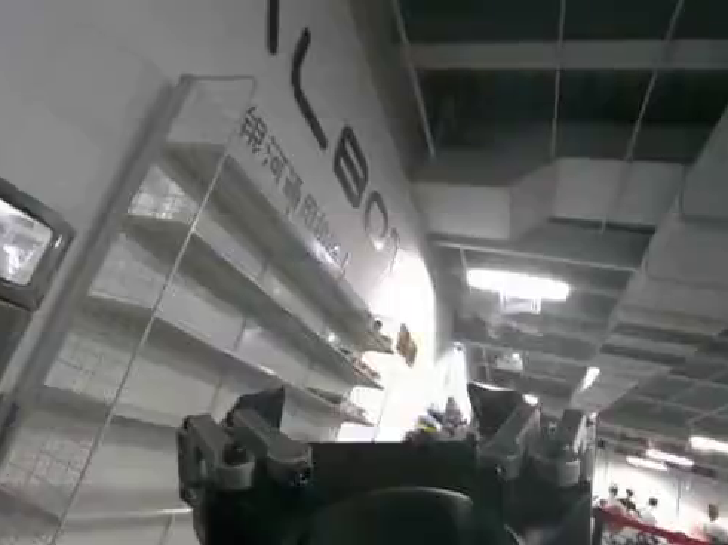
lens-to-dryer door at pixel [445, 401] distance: No dryer door visible
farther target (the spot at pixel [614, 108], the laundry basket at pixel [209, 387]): Laundry basket not visible
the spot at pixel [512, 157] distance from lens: 5.1 m
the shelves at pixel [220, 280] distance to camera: 2.3 m
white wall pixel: [325, 150]
